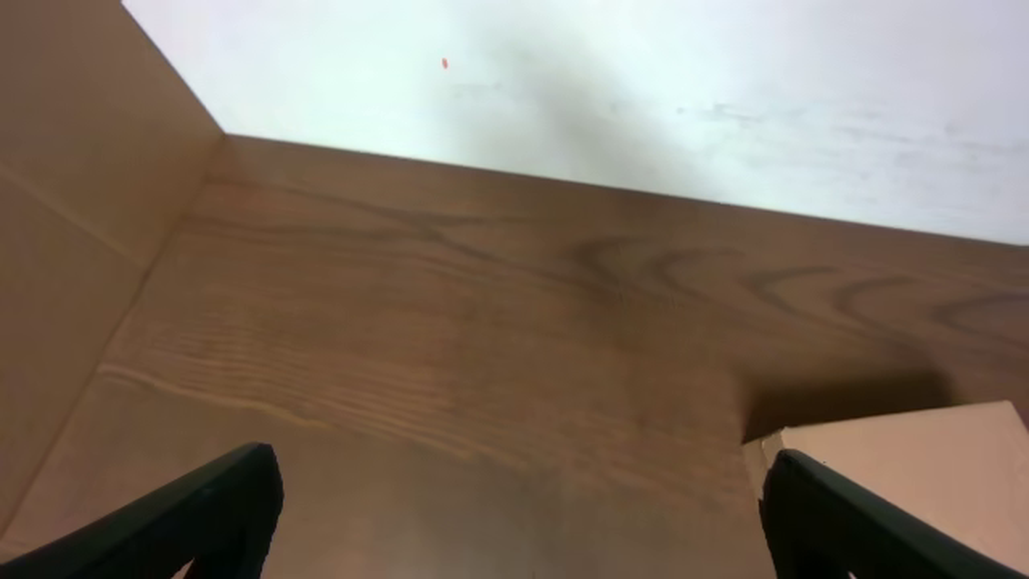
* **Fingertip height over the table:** 17.8 in
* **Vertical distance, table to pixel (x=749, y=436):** 0.0 in
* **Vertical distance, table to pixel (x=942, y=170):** 4.1 in
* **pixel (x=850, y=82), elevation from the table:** 7.9 in
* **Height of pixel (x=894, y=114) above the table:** 6.8 in
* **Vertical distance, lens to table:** 21.8 in
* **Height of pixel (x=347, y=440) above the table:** 0.0 in
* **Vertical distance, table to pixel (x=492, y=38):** 8.1 in
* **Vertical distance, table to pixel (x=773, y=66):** 8.3 in
